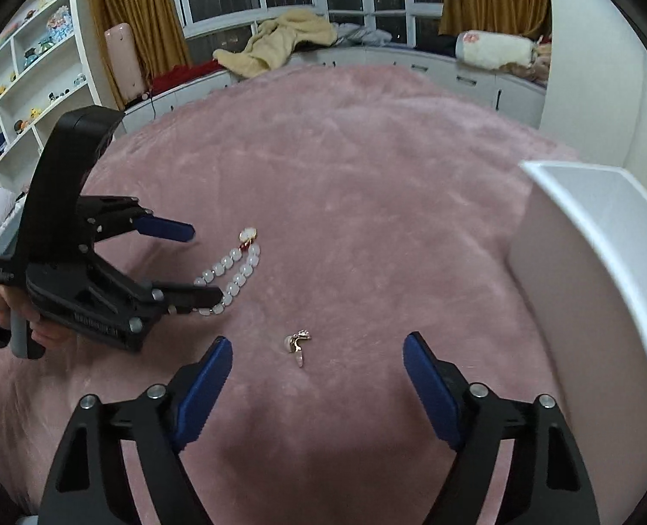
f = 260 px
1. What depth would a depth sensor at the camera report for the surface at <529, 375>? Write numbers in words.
five inches
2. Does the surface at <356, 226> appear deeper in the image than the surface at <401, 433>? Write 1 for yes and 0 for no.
1
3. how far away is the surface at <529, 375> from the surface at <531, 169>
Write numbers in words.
five inches
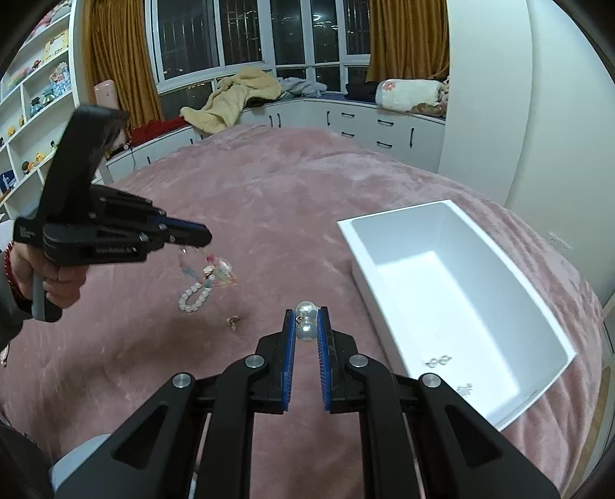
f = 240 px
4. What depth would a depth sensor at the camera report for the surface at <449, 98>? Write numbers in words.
twenty-nine inches
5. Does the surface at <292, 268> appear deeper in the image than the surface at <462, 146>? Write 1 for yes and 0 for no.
0
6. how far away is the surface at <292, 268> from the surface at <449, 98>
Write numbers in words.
forty inches
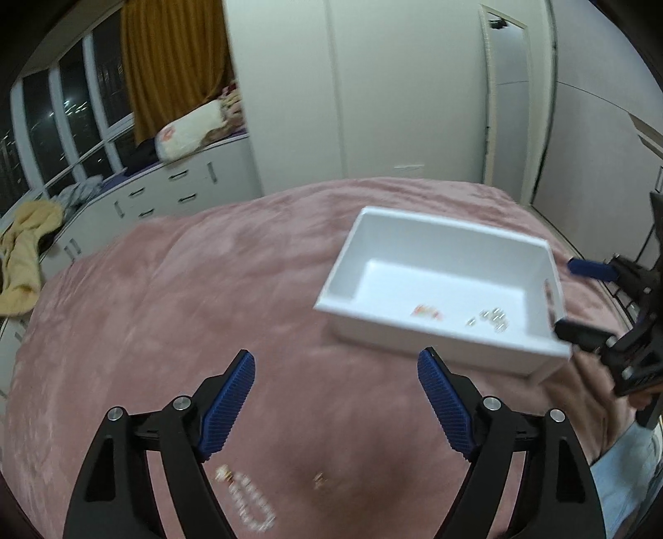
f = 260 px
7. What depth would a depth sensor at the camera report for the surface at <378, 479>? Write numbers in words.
eight inches
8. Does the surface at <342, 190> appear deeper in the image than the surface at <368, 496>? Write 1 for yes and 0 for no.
1
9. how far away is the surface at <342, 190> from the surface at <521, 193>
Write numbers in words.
fifty-eight inches
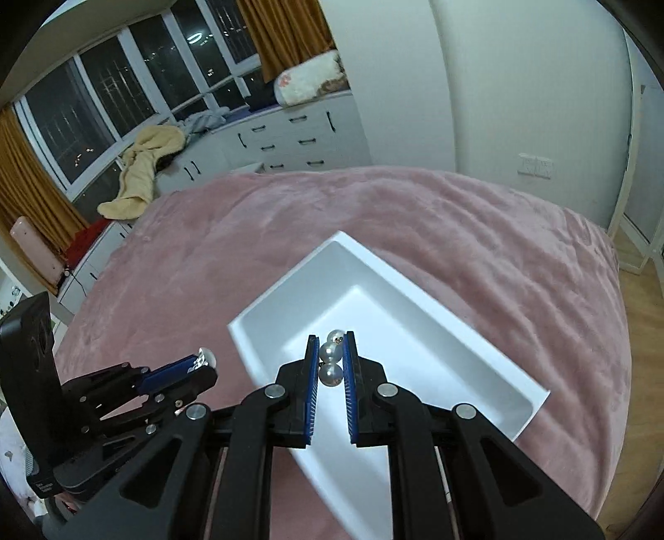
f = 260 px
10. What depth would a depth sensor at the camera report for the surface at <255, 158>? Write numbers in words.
seventy inches
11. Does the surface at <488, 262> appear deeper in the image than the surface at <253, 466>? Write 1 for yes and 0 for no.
1
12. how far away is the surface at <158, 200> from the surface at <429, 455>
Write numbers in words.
fifty-three inches
